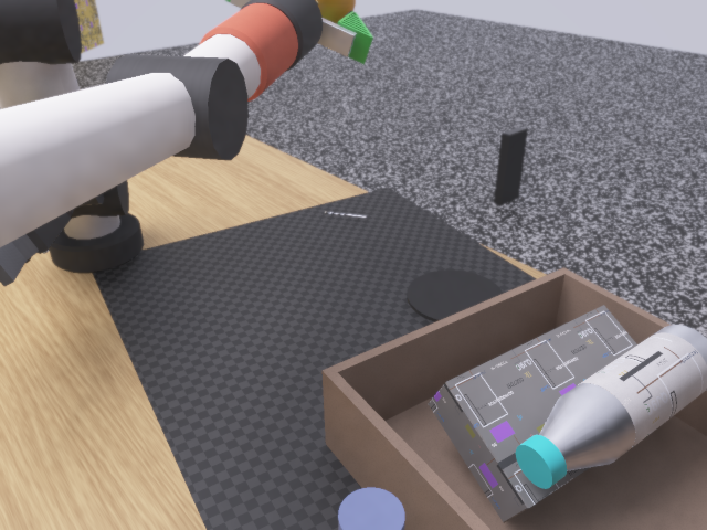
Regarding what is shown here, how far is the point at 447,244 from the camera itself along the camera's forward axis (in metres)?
0.776

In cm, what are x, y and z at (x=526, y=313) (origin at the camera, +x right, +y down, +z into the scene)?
(15.5, 4.3, 56.1)

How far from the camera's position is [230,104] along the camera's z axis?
15.49 inches

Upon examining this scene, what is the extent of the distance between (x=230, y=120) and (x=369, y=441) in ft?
0.753

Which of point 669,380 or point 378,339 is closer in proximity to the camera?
point 669,380

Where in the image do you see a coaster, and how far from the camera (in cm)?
(449, 293), 67.4 cm

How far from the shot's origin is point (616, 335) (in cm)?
50.1

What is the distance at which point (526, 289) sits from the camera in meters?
0.547

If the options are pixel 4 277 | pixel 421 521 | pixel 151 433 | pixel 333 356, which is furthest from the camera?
pixel 333 356

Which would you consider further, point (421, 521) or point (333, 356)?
point (333, 356)

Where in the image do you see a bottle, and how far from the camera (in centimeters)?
(618, 405), 39.8 centimeters

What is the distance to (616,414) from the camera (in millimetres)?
394

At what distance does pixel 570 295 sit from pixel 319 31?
0.321 metres

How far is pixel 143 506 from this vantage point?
0.448 meters

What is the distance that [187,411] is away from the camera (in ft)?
1.737

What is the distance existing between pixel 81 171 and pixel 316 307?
16.35 inches

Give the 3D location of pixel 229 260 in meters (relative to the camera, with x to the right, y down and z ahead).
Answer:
(-0.149, -0.006, 0.749)

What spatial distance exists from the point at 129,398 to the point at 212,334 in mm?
106

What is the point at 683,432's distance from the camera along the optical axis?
1.633 feet
